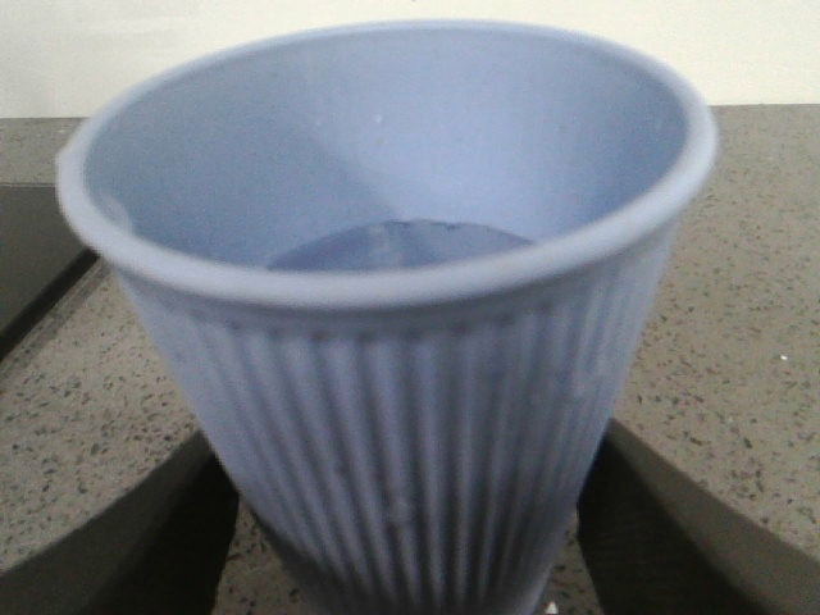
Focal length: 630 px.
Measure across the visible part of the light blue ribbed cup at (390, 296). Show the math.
Real span ~ 7.4 cm
Edge pixels: (60, 166), (617, 386)
Apparent span = sqrt((617 - 60)**2 + (386 - 166)**2) = 599 px
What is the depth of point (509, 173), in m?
0.119
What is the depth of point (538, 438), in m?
0.073
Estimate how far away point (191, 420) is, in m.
0.188
